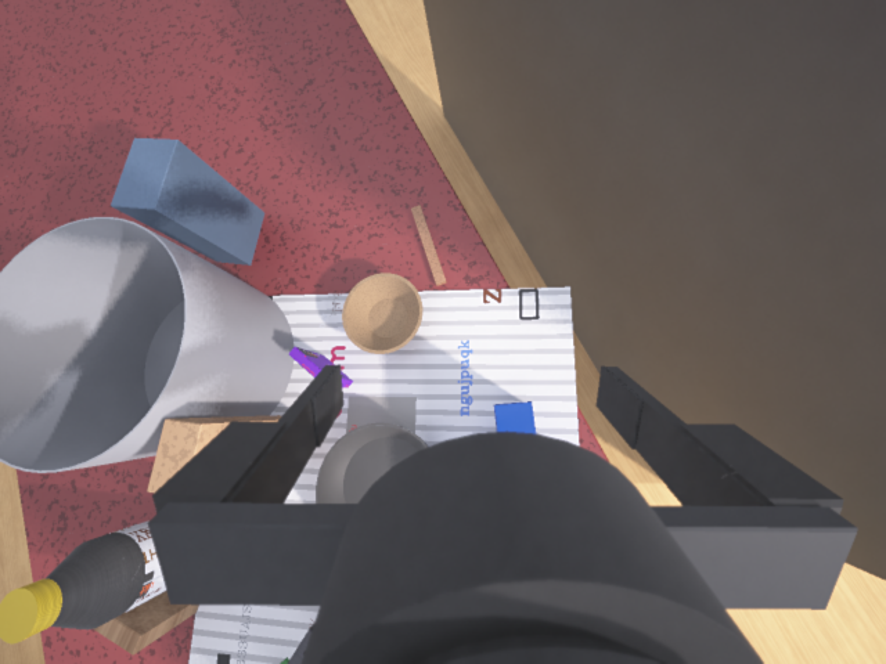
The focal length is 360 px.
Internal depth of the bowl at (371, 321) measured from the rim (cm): 2.0 cm
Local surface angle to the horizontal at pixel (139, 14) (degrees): 0°
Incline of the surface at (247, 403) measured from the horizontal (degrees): 88°
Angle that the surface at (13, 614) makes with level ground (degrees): 0°
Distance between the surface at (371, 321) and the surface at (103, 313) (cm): 25.8 cm
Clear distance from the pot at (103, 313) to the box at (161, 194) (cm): 2.1 cm
